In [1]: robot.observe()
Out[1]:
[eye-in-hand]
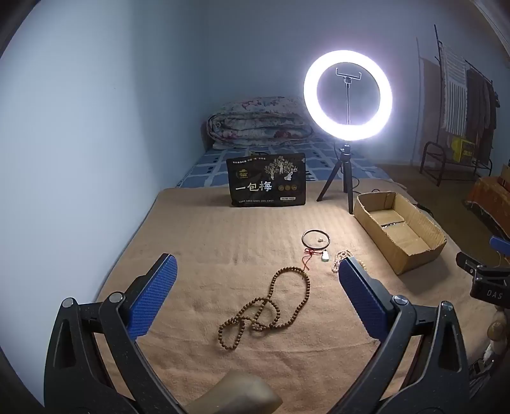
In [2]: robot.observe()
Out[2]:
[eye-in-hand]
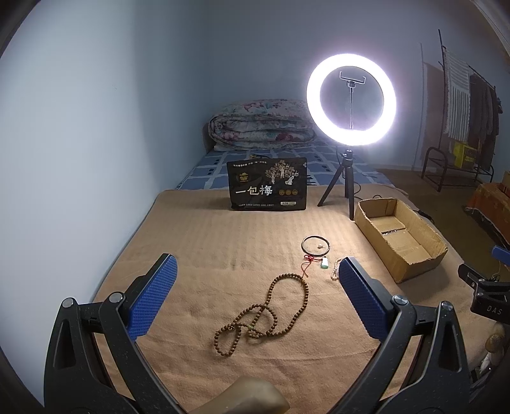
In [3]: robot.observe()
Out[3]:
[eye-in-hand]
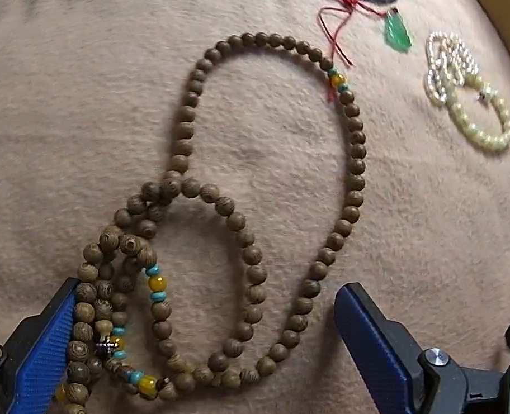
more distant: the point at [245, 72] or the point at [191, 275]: The point at [245, 72].
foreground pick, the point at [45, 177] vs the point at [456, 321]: The point at [45, 177].
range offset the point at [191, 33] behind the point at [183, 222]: 2.0 cm.
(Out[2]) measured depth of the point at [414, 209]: 55.3 cm.
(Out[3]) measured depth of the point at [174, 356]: 10.1 cm.
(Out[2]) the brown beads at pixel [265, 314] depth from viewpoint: 30.7 cm.
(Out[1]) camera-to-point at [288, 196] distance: 59.9 cm.
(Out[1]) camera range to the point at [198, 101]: 112.2 cm.
